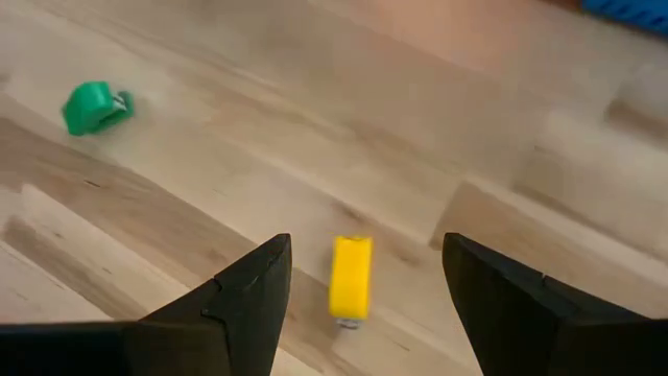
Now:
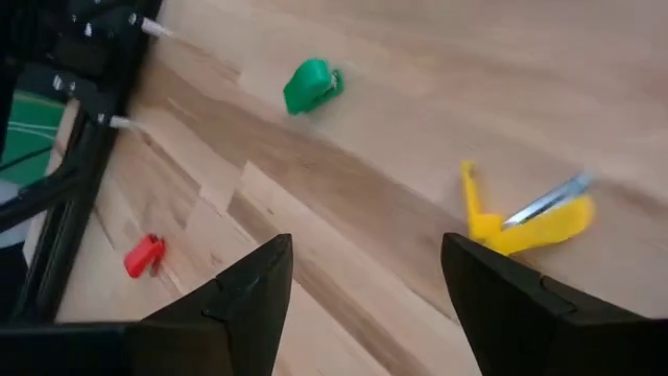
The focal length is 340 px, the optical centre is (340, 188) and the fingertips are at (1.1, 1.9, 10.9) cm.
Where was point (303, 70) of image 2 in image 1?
[82, 92]
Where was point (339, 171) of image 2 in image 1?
[132, 194]
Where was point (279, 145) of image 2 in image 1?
[61, 165]
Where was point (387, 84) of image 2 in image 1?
[174, 112]
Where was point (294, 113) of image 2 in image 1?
[77, 134]
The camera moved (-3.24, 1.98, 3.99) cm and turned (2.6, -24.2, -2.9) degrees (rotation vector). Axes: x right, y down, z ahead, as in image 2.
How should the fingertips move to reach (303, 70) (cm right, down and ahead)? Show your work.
Match in image 1: (82, 92)
Lens distortion: small
Corrected for the turn = (82, 92) rotated by (-2.6, 24.2, 2.9) degrees = (267, 117)
Parallax in y = 117 - 70 = 47 px
Pixels from centre = 117 - 188 = -71 px
Depth = (focal length · move down - pixels from centre · move ahead) / parallax = (340 · 1.98 - (-71) · 3.99) / 47 = (673.2 - (-283.29)) / 47 = 956.49 / 47 = 20.4 cm
Right of the camera = (x - centre x) · depth / focal length = (303 - 340) · 20.4 / 340 = -2.2 cm
Down from the camera = (y - centre y) · depth / focal length = (70 - 188) · 20.4 / 340 = -7.1 cm
Offset = (right, down, depth) - fingertips = (-2.2, -7.1, 20.4) - (1.1, 1.9, 10.9) = (-3.3, -9.0, 9.5) cm
If I closed now, would that point be between the fingertips? no
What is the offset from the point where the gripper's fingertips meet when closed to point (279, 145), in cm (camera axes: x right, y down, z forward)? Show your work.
Match in image 1: (61, 165)
Lens distortion: small
Corrected for the turn = (61, 165) rotated by (-2.6, 24.2, 2.9) degrees = (249, 176)
Parallax in y = 176 - 145 = 31 px
Pixels from centre = 176 - 188 = -12 px
Depth = (focal length · move down - pixels from centre · move ahead) / parallax = (340 · 1.98 - (-12) · 3.99) / 31 = (673.2 - (-47.88)) / 31 = 721.08 / 31 = 23.3 cm
Right of the camera = (x - centre x) · depth / focal length = (279 - 340) · 23.3 / 340 = -4.2 cm
Down from the camera = (y - centre y) · depth / focal length = (145 - 188) · 23.3 / 340 = -2.9 cm
Offset = (right, down, depth) - fingertips = (-4.2, -2.9, 23.3) - (1.1, 1.9, 10.9) = (-5.3, -4.8, 12.4) cm
If I closed now, would that point be between the fingertips? no
